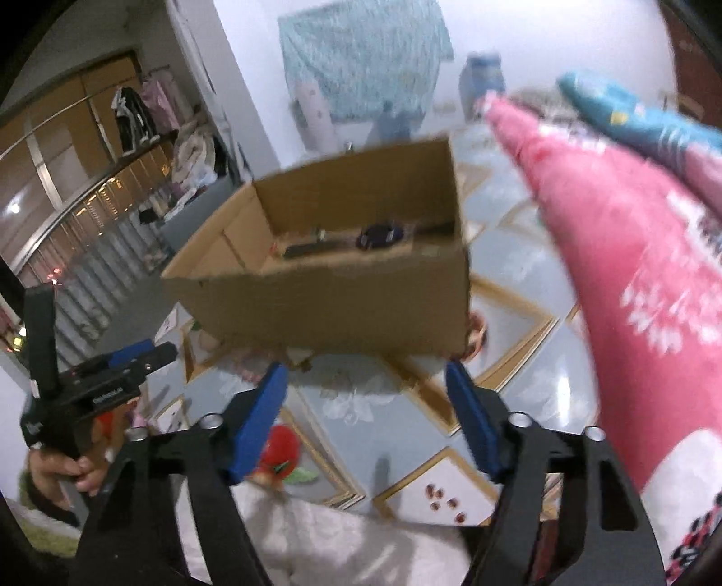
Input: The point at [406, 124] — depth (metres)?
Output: 1.873 metres, roughly.
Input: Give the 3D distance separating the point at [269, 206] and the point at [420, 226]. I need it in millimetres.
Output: It's about 241 millimetres.
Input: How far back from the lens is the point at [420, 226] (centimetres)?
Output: The camera is 34.8 centimetres from the point at [420, 226].
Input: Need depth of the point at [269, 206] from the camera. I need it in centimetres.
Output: Depth: 40.9 centimetres.
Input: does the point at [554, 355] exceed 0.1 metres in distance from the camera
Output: Yes
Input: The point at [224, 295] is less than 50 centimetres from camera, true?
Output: Yes
